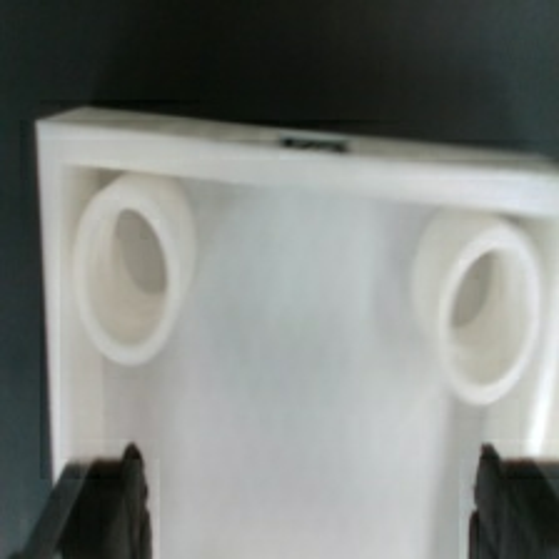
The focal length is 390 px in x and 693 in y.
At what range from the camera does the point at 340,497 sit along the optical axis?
0.537 ft

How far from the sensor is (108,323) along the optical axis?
13.6 centimetres

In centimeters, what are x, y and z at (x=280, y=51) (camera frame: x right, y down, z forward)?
(-0.1, -4.5, 14.0)

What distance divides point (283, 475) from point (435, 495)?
2.49 inches

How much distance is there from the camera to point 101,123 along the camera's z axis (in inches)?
5.40

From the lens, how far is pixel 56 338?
138mm

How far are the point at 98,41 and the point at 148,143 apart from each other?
0.094 ft

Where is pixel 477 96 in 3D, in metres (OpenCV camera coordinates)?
(0.070, -0.036, 0.142)

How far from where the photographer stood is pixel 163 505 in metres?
0.169

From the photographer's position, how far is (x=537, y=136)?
0.145m

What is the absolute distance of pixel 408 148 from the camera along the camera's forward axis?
14.1 cm

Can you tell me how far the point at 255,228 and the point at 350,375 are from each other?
0.163 feet

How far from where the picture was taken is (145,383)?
158 mm

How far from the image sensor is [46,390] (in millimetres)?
164

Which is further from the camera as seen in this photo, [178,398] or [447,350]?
[178,398]

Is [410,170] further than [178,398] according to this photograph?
No

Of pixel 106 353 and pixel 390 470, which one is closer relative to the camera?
pixel 106 353

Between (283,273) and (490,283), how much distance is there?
3.01 inches

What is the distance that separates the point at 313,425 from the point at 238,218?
0.056 m

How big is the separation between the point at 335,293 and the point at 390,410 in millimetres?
35

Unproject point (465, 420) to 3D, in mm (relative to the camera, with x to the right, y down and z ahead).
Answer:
(73, 33, 159)
